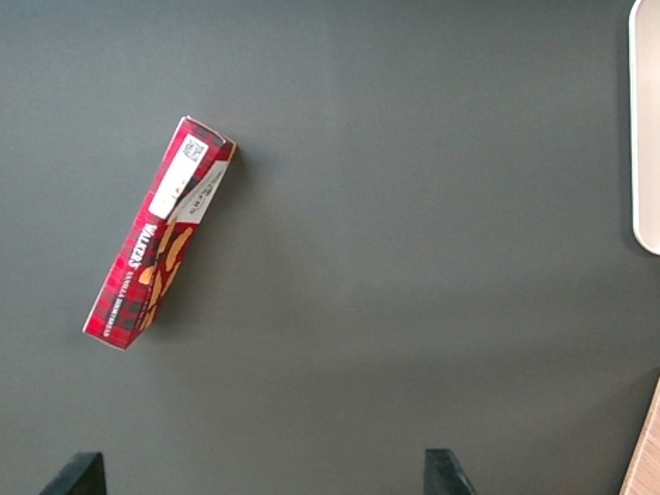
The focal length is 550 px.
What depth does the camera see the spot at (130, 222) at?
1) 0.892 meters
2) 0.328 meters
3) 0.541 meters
3)

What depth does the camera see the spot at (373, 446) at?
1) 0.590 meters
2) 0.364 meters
1)

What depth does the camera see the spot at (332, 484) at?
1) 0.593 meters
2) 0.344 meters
1)

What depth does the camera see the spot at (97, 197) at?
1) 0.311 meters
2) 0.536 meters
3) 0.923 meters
2)

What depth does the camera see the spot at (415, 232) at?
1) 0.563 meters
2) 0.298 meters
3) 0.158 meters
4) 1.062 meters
1)

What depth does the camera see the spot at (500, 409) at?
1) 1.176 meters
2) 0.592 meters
2)

